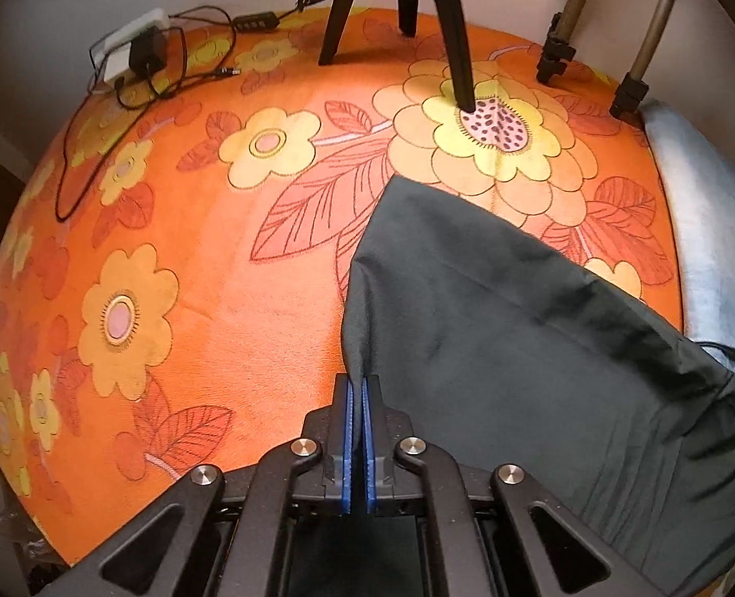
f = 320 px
Please give distance of the dark pants at 530,370 from the orange flowered cloth at 205,287.
About 194 mm.
Determine whether the tripod at 458,45 is positioned farther from the camera than the spot at 377,442. Return a boolean.
True
Ranking the orange flowered cloth at 205,287 and the dark pants at 530,370 by distance from the camera, which comes out farther?
The orange flowered cloth.
What's the camera depth reading for the spot at 587,485?
About 127 mm.
If you stretched a string from the tripod at 458,45 straight to the spot at 237,311, how long would it be?
About 225 mm.
Along the viewing direction, how far away is the spot at 368,261?
About 162 mm.
what's the real distance the spot at 267,99 to the spot at 587,485
About 355 mm.
Work out how far the spot at 237,311 is from the camera's viewpoint.
About 173 mm.
